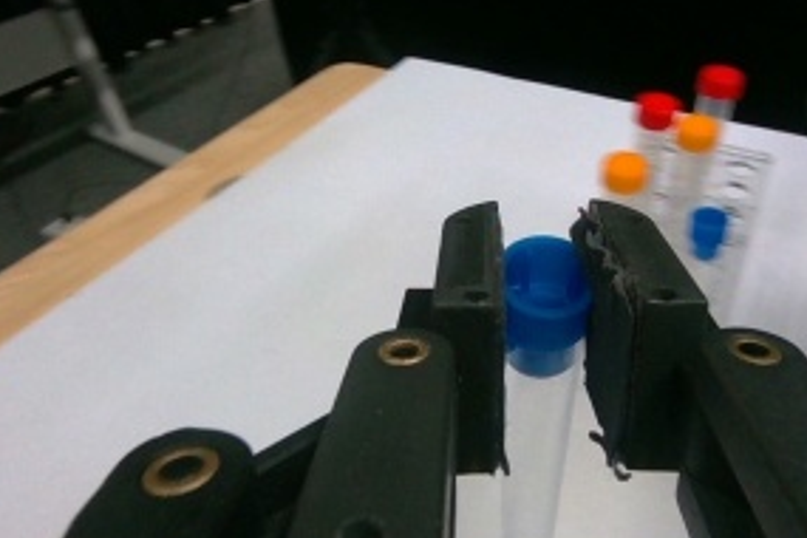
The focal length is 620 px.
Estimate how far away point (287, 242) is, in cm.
43.6
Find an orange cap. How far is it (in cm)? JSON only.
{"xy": [627, 168], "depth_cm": 28.1}
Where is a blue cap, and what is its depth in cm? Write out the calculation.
Location: (547, 295)
Edges: (547, 236), (547, 375)
Apparent size = 375 - 236 = 139 px
Real size: about 2.2 cm
Distance from the camera = focal length * real size / apparent size = 620 * 2.2 / 139 = 9.8 cm
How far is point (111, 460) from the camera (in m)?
0.309
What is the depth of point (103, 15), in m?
2.011
